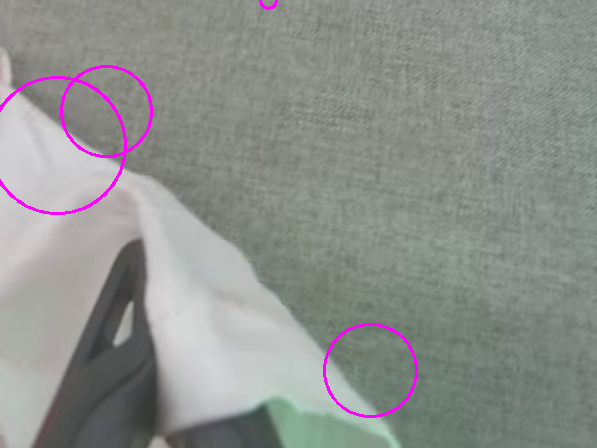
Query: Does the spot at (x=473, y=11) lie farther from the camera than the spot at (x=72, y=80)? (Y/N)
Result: Y
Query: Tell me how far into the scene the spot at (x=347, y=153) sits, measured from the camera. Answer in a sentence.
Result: That's 166 millimetres.
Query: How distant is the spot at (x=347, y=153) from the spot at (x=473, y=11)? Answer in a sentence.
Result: It comes to 56 millimetres.
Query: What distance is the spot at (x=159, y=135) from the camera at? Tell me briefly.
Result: Roughly 158 millimetres from the viewpoint.
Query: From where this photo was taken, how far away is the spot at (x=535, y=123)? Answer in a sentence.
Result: It's 178 millimetres away.
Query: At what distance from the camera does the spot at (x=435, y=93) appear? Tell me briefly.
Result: Roughly 175 millimetres.
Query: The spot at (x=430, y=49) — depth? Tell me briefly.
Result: Around 179 millimetres.
